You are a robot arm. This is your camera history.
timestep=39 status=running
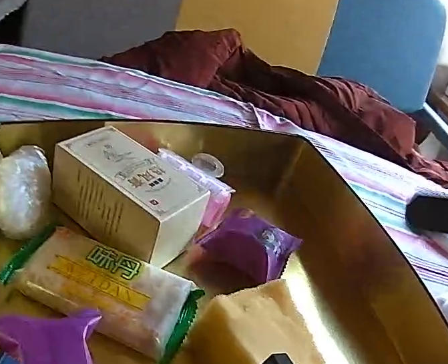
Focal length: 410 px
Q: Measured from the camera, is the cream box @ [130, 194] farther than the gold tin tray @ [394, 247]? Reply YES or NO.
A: NO
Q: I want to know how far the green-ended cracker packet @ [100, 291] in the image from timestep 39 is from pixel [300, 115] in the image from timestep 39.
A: 49.6 centimetres
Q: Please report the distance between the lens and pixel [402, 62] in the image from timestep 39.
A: 106.7 centimetres
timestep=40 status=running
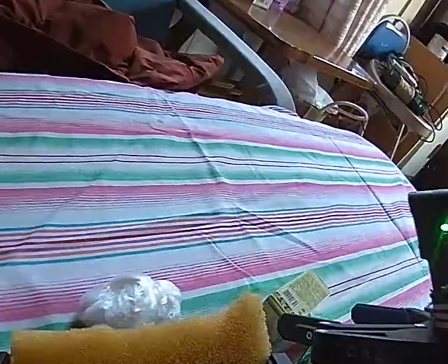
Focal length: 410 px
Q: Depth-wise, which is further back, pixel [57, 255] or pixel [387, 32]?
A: Pixel [387, 32]
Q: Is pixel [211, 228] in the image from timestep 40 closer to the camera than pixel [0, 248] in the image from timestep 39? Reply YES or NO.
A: NO
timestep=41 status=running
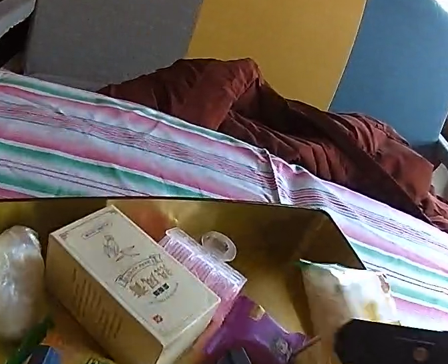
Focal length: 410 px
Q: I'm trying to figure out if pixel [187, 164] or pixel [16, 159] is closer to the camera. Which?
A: Pixel [16, 159]
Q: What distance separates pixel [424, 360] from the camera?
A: 12.1 centimetres
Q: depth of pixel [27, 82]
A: 45.4 centimetres
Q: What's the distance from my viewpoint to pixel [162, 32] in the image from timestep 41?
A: 90.6 centimetres
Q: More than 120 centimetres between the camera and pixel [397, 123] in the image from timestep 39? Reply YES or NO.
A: NO
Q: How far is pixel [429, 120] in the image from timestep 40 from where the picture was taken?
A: 181.4 centimetres
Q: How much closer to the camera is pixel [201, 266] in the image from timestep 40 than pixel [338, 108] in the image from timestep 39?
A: 33.7 centimetres
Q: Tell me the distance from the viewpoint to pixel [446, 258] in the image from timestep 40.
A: 19.6 centimetres
